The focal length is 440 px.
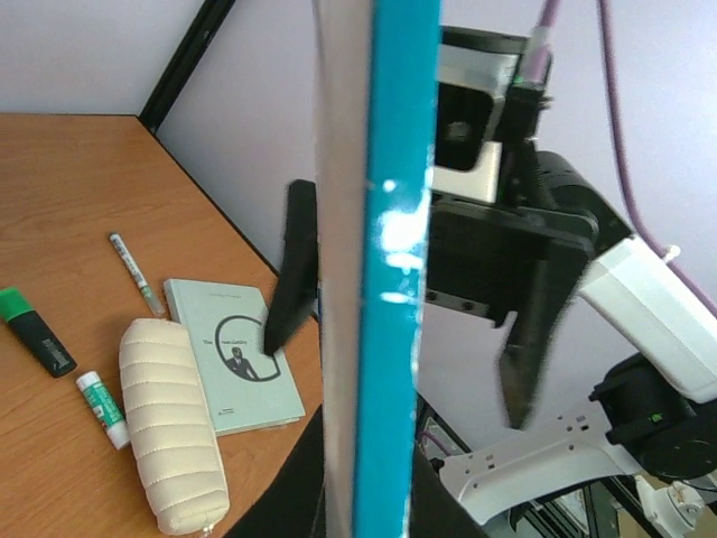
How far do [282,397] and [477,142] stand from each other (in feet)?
1.615

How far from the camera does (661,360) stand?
0.335m

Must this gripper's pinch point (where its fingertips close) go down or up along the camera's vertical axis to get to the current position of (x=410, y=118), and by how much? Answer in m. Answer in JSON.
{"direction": "up", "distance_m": 0.048}

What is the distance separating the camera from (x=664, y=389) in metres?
0.378

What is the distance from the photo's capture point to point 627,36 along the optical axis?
23.38 inches

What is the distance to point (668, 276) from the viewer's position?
301 millimetres

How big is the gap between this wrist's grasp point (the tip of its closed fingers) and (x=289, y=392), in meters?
0.535

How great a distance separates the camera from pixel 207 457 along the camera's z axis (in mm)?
441

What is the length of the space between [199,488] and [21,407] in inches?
7.05

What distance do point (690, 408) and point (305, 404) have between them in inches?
17.81

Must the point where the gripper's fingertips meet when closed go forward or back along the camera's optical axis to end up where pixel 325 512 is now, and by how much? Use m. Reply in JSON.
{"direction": "back", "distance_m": 0.031}

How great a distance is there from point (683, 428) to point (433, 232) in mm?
314

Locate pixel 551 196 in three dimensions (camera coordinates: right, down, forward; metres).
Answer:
(0.116, -0.044, 0.257)

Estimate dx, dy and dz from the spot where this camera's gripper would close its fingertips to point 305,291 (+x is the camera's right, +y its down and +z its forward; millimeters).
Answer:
(-20, -26, 77)

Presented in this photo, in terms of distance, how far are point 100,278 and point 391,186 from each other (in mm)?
590

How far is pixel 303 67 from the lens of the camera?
74.6cm

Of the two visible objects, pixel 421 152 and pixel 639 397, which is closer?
pixel 421 152

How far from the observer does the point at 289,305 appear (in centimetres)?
16.0

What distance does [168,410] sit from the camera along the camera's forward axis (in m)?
0.439

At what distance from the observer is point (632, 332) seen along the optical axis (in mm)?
325

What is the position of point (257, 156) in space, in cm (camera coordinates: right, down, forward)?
(-18.3, -21.6, 82.4)

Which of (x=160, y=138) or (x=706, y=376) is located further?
(x=160, y=138)

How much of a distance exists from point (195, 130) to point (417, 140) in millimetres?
909

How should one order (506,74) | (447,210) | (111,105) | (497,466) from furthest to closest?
1. (111,105)
2. (497,466)
3. (447,210)
4. (506,74)

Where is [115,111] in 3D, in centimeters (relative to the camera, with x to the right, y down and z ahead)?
(-43.4, -29.1, 79.0)

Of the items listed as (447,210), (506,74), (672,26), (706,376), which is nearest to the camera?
(506,74)

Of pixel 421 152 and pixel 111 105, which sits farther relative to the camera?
pixel 111 105
